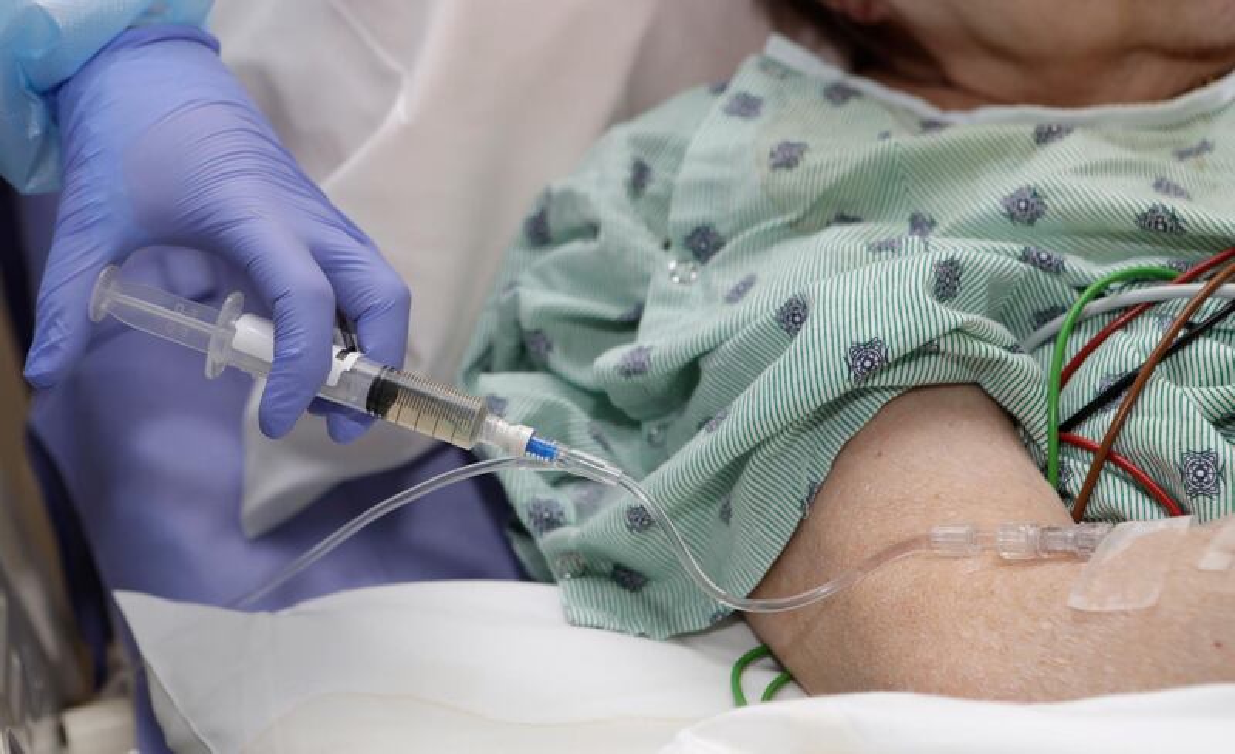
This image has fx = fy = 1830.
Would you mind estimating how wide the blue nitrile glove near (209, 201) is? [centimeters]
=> 11.0
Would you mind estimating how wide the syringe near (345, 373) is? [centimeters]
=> 1.6
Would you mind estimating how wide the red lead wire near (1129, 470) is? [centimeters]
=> 0.3
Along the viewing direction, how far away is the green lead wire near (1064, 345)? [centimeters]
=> 59.3
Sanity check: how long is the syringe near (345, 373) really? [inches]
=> 6.8
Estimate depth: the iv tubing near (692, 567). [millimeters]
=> 572
